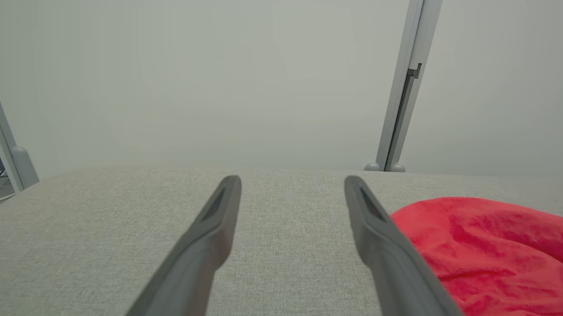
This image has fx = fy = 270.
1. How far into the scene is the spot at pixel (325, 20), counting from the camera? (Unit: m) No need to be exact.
Around 0.59m.
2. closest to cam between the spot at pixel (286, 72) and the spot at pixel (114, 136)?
The spot at pixel (286, 72).
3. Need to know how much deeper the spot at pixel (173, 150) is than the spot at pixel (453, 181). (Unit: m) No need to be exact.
Around 0.35m.
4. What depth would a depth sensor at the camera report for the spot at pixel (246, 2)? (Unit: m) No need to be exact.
Around 0.59m.
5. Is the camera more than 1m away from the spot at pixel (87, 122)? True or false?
False.
